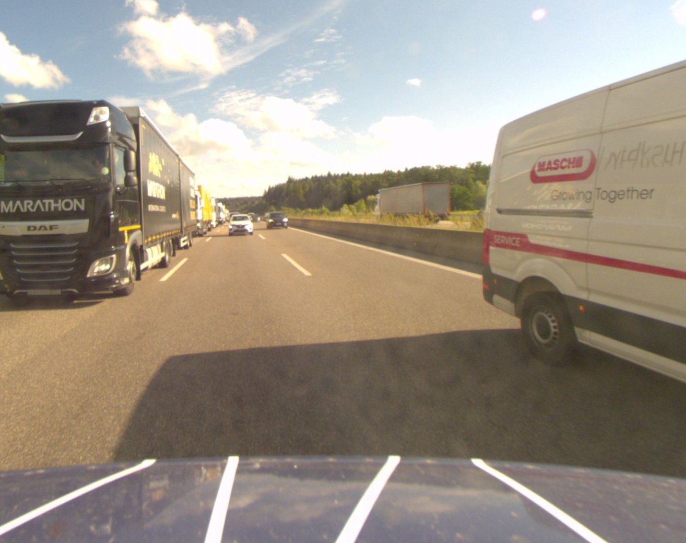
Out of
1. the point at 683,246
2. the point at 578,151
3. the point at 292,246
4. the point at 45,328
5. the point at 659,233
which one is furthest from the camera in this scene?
the point at 292,246

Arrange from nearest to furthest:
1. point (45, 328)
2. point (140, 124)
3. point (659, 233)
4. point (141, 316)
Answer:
point (659, 233), point (45, 328), point (141, 316), point (140, 124)

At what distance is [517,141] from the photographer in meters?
5.57

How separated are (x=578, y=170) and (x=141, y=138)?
8258 mm

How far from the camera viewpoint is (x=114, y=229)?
24.7 feet

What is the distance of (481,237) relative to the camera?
6.16 m

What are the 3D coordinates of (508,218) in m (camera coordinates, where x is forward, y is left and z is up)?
(5.62, -1.68, 0.60)

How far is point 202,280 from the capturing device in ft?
38.5

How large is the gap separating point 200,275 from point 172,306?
14.1 ft

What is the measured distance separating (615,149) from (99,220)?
22.6 ft

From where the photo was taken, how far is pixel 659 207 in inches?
161

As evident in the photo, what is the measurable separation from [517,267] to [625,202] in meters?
1.39

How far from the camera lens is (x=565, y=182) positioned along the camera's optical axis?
4816 millimetres

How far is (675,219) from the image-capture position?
3913mm

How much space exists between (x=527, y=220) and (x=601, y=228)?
0.96m

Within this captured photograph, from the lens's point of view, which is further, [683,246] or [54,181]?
[54,181]

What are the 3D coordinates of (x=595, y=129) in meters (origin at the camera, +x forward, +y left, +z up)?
(4.48, -2.04, 1.21)

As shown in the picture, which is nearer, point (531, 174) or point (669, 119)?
point (669, 119)

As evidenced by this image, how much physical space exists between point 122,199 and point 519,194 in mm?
6354

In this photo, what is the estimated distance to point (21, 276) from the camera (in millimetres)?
7103

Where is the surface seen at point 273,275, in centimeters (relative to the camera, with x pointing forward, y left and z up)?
(1268, 193, -11)

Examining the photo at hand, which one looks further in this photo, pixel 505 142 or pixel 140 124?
pixel 140 124

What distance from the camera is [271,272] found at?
1320cm
